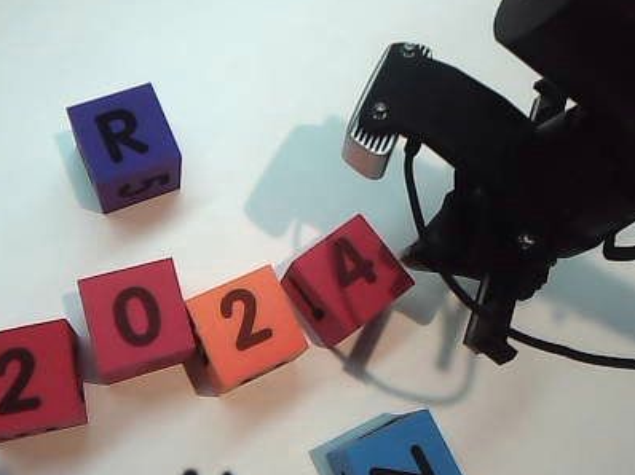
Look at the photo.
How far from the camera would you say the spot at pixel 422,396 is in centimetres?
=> 44.1
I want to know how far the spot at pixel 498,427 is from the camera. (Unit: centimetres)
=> 44.4
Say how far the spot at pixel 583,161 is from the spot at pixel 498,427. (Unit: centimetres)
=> 20.0
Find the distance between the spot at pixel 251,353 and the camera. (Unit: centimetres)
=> 37.8
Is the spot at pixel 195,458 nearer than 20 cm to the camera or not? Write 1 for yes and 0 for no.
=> 0
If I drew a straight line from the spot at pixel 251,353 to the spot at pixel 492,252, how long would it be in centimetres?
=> 13.3
